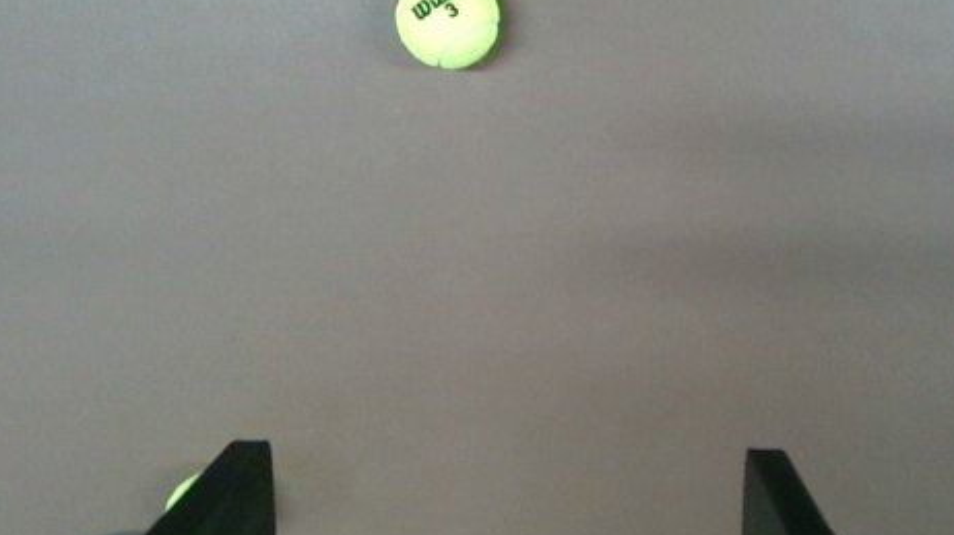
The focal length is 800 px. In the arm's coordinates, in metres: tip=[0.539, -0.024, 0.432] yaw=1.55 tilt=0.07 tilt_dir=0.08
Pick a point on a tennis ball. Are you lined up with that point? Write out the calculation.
Tennis ball: at (444, 5)
Where the gripper would land: (542, 184)
Offset right in the picture ≈ -0.058 m
Offset up in the picture ≈ 0.127 m
Picture right, in the arm's axes = (cos(yaw), sin(yaw)) = (cos(1.55), sin(1.55)) = (0.021, 1.000)
Picture up, in the arm's axes = (-sin(yaw), cos(yaw)) = (-1.000, 0.021)
Move = offset right · picture right + offset up · picture up = -0.058 · (0.021, 1.000) + 0.127 · (-1.000, 0.021) = (-0.128, -0.055) m
Target = tip + move = (0.539, -0.024) + (-0.128, -0.055) = (0.411, -0.079) m
Length of the move = √((-0.128)² + (-0.055)²) = 0.139 m
Lined up (within 0.02 m)? 0.139 ≥ 0.02, so no
